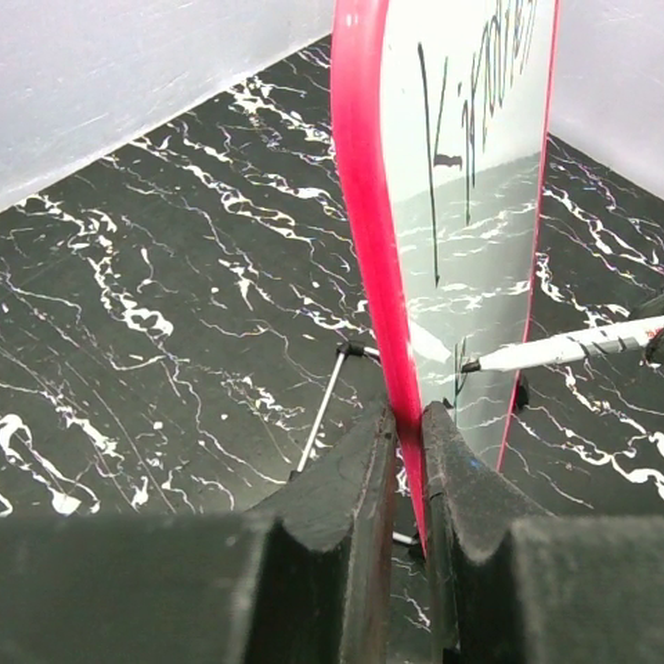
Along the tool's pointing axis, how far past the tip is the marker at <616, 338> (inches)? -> 2.0 inches forward.
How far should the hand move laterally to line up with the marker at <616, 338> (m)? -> 0.072 meters to the right.
